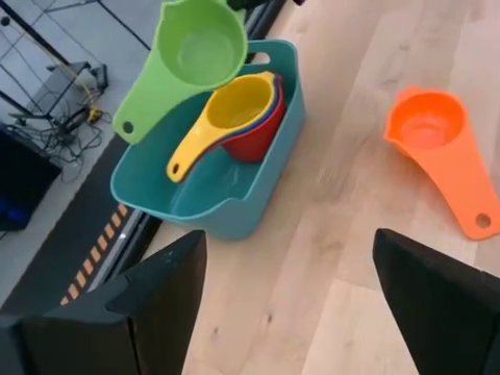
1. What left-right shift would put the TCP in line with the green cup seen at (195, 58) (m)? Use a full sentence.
Lining my fingers up with the green cup seen at (195, 58) takes a sideways move of 0.07 metres left.
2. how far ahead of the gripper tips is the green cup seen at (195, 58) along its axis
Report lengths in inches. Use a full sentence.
Along the gripper's pointing direction, the green cup seen at (195, 58) lies ahead of the fingertips by 8 inches.
